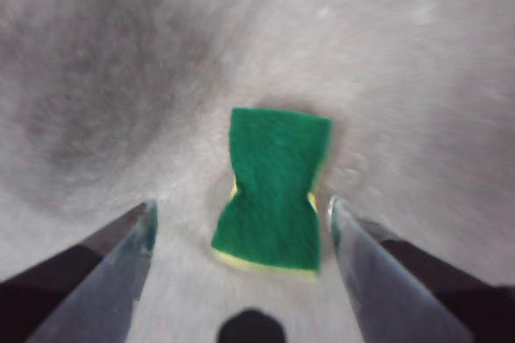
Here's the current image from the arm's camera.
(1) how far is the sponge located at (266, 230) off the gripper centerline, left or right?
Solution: Right: 0.013 meters
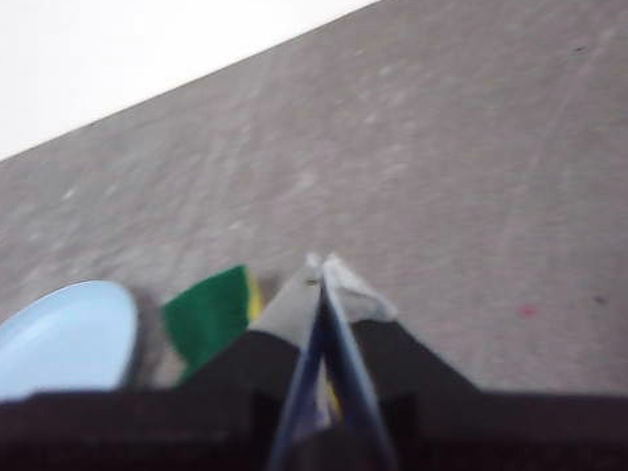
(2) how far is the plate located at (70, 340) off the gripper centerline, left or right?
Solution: Left: 0.208 meters
